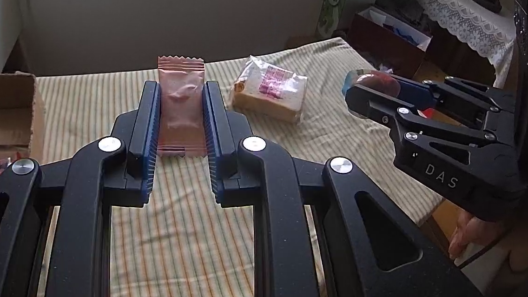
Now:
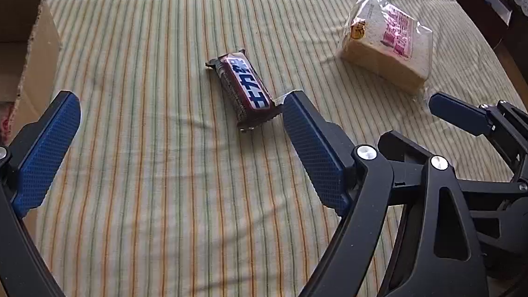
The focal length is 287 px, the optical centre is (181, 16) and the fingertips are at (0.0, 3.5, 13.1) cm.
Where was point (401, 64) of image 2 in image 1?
[276, 104]
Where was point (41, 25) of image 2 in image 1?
[37, 95]
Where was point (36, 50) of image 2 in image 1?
[36, 110]
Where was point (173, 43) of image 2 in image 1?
[118, 104]
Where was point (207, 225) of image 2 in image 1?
[145, 204]
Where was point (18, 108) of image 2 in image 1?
[31, 147]
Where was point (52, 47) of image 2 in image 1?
[42, 110]
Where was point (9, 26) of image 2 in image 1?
[7, 97]
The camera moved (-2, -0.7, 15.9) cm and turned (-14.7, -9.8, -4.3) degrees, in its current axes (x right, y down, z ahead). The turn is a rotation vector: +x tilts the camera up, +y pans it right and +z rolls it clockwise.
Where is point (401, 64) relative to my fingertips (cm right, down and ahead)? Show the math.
In image 1: (276, 104)
Lens distortion: too large to triangulate
Depth by eye ≈ 21.5 cm
Right of the camera ≈ 21.4 cm
Down from the camera ≈ 4.7 cm
From the fingertips = (right, down, depth) - fingertips = (21.4, 4.7, 21.5) - (0.0, 3.5, 13.1) = (21.4, 1.2, 8.4) cm
Between the fingers? no
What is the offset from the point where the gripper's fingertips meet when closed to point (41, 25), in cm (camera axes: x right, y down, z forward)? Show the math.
In image 1: (37, 95)
Lens distortion: too large to triangulate
Depth by eye ≈ 20.6 cm
Right of the camera ≈ -11.1 cm
Down from the camera ≈ 0.8 cm
From the fingertips = (right, down, depth) - fingertips = (-11.1, 0.8, 20.6) - (0.0, 3.5, 13.1) = (-11.1, -2.7, 7.5) cm
Between the fingers? no
